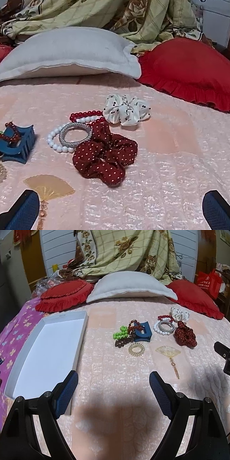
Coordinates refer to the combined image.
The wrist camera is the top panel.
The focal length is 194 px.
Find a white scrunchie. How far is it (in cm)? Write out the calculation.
Location: (127, 109)
Edges: (103, 108), (150, 114)
Size in pixels = sqrt((150 - 103)^2 + (114 - 108)^2) = 47 px
True size ≈ 8.9 cm
Distance = focal length * true size / size in pixels = 194 * 8.9 / 47 = 36.7 cm
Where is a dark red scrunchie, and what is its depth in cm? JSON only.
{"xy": [105, 154], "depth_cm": 27.1}
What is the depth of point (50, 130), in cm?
33.9
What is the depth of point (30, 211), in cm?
9.7
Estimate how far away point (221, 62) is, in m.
0.461
